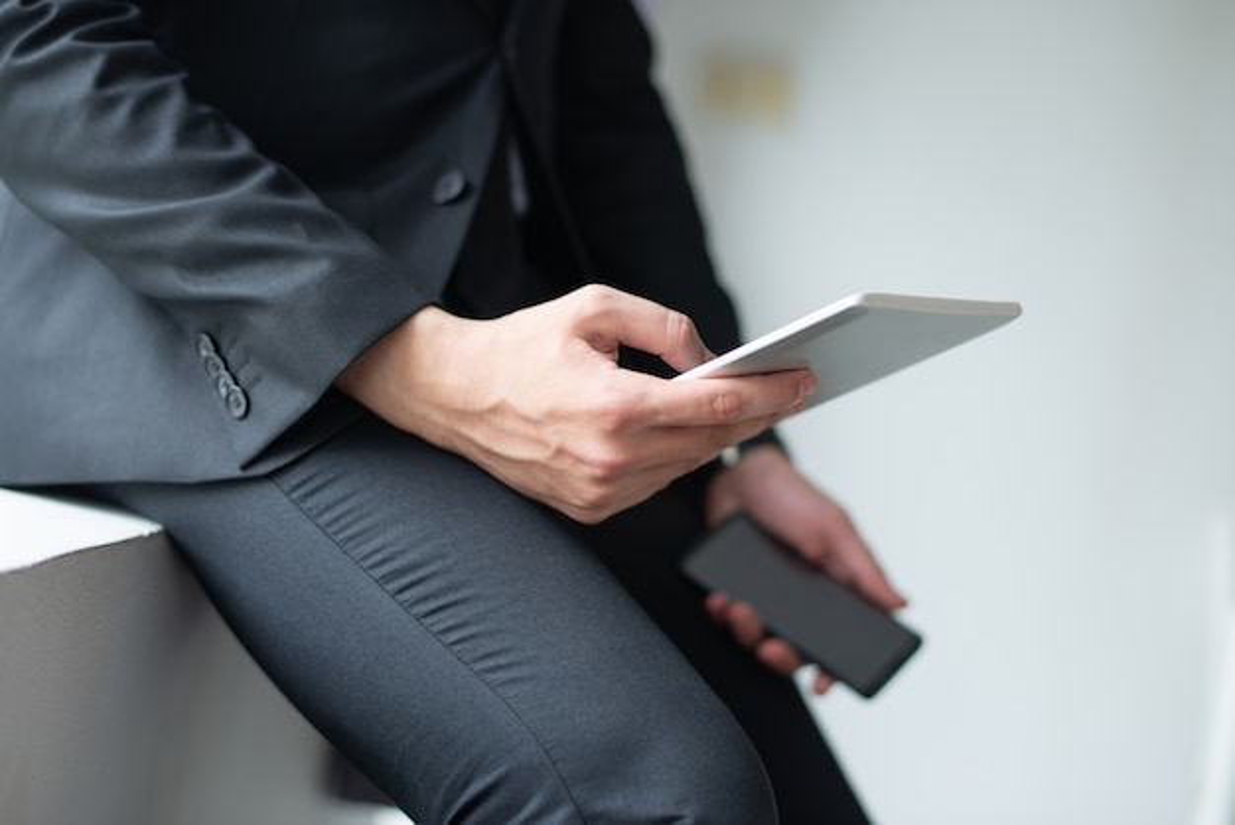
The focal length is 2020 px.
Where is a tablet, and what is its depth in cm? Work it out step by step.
Location: (861, 340)
Endpoints: (675, 379), (1018, 308)
Apparent span = √((1018 - 675)² + (379 - 308)²) = 350 px
Actual span ≈ 13.7 cm
Depth = focal length × actual span / apparent span = 2020 × 13.7 / 350 = 79.1 cm
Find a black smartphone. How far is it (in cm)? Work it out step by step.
Location: (803, 604)
Endpoints: (701, 539), (898, 668)
Apparent span = √((898 - 701)² + (668 - 539)²) = 235 px
Actual span ≈ 12.2 cm
Depth = focal length × actual span / apparent span = 2020 × 12.2 / 235 = 104.9 cm
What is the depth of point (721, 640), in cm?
104.1
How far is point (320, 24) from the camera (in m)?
0.927
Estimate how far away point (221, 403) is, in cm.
85.0
